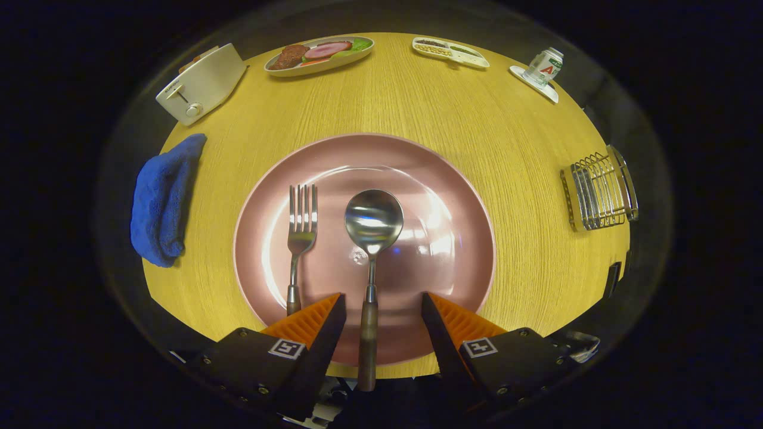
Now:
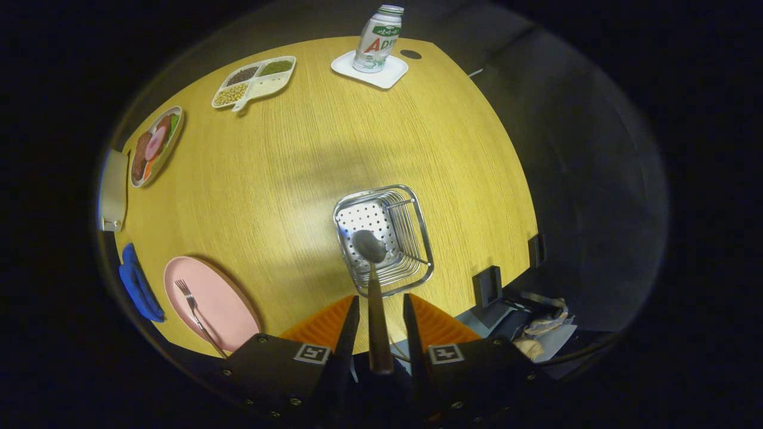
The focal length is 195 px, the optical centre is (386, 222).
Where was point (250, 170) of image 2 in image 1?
[484, 107]
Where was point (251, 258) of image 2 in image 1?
[489, 183]
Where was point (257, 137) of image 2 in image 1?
[480, 88]
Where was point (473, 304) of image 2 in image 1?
[599, 296]
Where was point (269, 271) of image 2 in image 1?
[508, 206]
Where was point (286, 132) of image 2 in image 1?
[506, 97]
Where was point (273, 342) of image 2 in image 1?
on the gripper
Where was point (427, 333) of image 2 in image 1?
on the gripper
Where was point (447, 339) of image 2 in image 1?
on the gripper
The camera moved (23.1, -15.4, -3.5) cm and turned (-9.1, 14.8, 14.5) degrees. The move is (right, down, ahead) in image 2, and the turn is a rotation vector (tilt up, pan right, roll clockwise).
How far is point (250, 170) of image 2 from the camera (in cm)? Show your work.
Match in image 1: (484, 107)
Lens distortion: too large to triangulate
Estimated depth ~ 22.8 cm
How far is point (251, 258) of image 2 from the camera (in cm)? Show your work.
Match in image 1: (489, 183)
Lens distortion: too large to triangulate
Estimated depth ~ 22.4 cm
